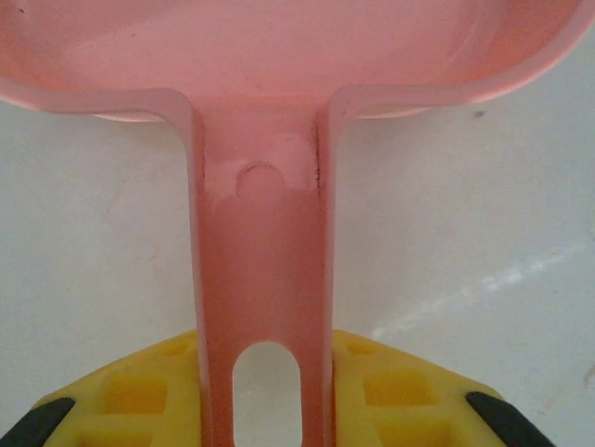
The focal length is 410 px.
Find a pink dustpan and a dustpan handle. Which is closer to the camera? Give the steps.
Pink dustpan: at (275, 47), depth ≈ 11.0 cm
Dustpan handle: at (261, 168), depth ≈ 7.4 cm
Comparison: 7.4 < 11.0
Closer to the camera: dustpan handle
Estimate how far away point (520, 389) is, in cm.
11.5
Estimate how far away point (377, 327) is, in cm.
11.6
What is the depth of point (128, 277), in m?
0.117
